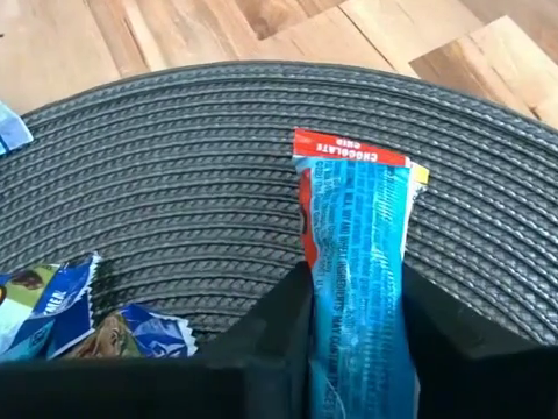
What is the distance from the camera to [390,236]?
86 millimetres

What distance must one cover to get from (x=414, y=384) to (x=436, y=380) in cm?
1.3

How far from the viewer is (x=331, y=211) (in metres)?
0.09

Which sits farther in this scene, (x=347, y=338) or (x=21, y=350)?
(x=21, y=350)

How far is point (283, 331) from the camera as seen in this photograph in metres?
0.07

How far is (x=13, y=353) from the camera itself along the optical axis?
0.11m

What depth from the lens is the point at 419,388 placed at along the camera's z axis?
0.246ft

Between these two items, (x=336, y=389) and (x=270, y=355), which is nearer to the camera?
(x=270, y=355)

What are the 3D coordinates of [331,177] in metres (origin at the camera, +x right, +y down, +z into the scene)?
(0.013, -0.008, 0.092)

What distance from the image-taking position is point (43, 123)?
0.525ft

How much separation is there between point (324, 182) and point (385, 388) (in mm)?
48

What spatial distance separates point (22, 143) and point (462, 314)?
0.553 ft

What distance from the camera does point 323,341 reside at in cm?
8.3

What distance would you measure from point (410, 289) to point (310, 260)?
0.02m

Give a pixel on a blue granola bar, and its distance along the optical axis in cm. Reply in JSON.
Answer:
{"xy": [353, 221], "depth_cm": 8.7}

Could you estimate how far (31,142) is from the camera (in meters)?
0.16

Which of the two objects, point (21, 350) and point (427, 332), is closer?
point (427, 332)

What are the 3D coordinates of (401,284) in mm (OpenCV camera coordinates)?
(28, 17, 85)
